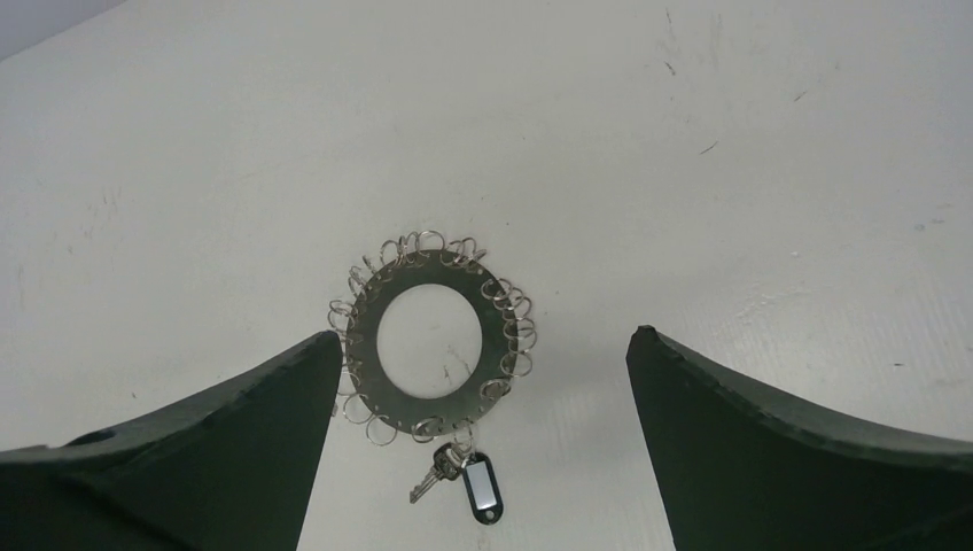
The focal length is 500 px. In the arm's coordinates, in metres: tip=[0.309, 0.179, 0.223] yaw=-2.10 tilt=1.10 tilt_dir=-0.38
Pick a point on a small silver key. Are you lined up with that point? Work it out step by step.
Small silver key: at (448, 458)
Where the gripper would land, going straight down: (575, 361)
Error right in the image ≈ -0.095 m
Error up in the image ≈ -0.067 m
Image right, in the arm's axes = (cos(yaw), sin(yaw)) = (cos(-2.10), sin(-2.10)) = (-0.505, -0.863)
Image up, in the arm's axes = (-sin(yaw), cos(yaw)) = (0.863, -0.505)
Move = error right · image right + error up · image up = -0.095 · (-0.505, -0.863) + (-0.067) · (0.863, -0.505) = (-0.010, 0.116) m
New position = tip + move = (0.309, 0.179) + (-0.010, 0.116) = (0.299, 0.295) m
Length of the move = √((-0.010)² + 0.116²) = 0.116 m
Lined up (within 0.02 m)? 0.116 ≥ 0.02, so no
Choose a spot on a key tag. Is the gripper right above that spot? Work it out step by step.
Key tag: at (477, 467)
Where the gripper would land, going straight down: (575, 361)
Error right in the image ≈ -0.072 m
Error up in the image ≈ -0.073 m
Image right, in the arm's axes = (cos(yaw), sin(yaw)) = (cos(-2.10), sin(-2.10)) = (-0.505, -0.863)
Image up, in the arm's axes = (-sin(yaw), cos(yaw)) = (0.863, -0.505)
Move = error right · image right + error up · image up = -0.072 · (-0.505, -0.863) + (-0.073) · (0.863, -0.505) = (-0.027, 0.099) m
New position = tip + move = (0.309, 0.179) + (-0.027, 0.099) = (0.282, 0.278) m
Length of the move = √((-0.027)² + 0.099²) = 0.103 m
Lined up (within 0.02 m)? 0.103 ≥ 0.02, so no
